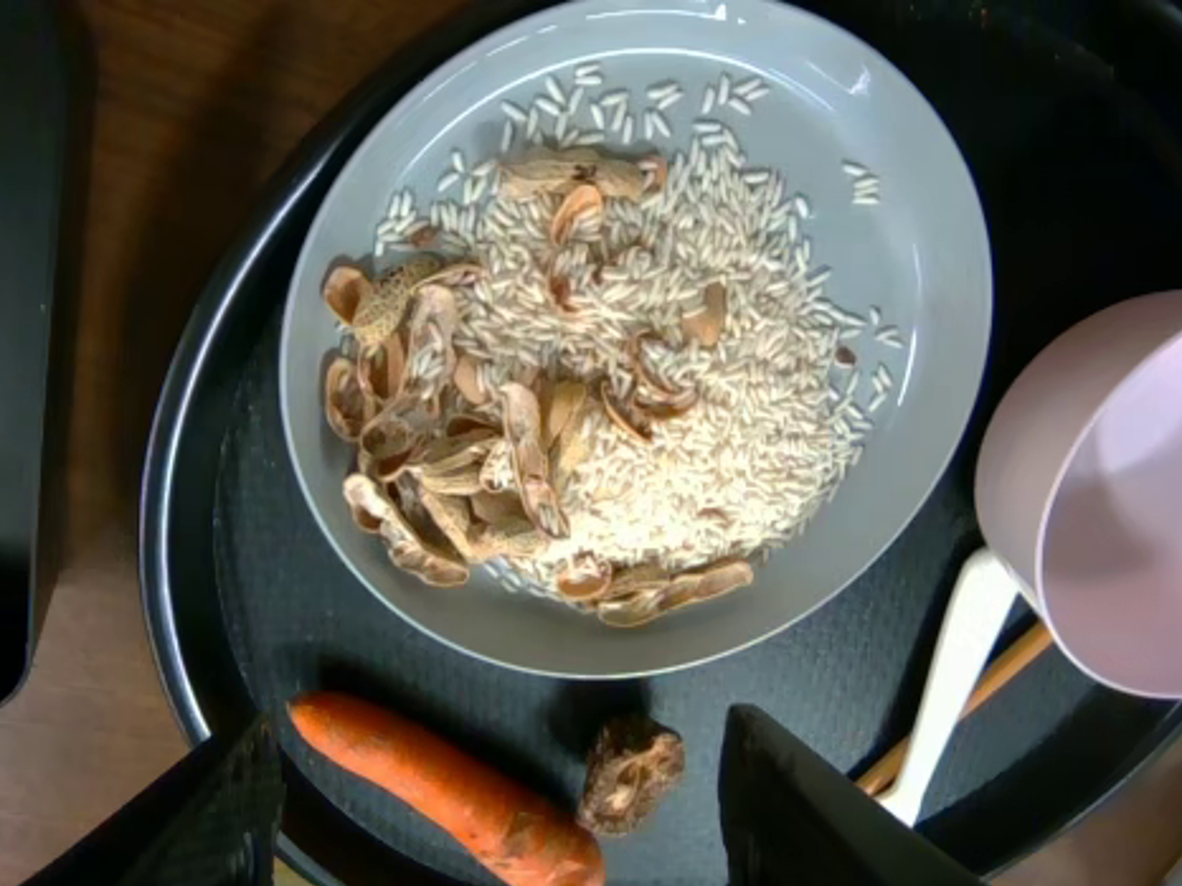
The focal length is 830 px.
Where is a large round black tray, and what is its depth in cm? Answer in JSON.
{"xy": [1127, 123], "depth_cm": 21.9}
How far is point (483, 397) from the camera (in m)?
0.214
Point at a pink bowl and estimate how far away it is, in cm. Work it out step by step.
Position in the image: (1150, 440)
Edge pixels: (1146, 298), (1146, 694)
Apparent size = 694 - 298 = 396 px
True size ~ 11.3 cm
Distance = focal length * true size / apparent size = 830 * 11.3 / 396 = 23.7 cm
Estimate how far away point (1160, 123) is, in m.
0.219
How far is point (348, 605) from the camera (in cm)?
25.7
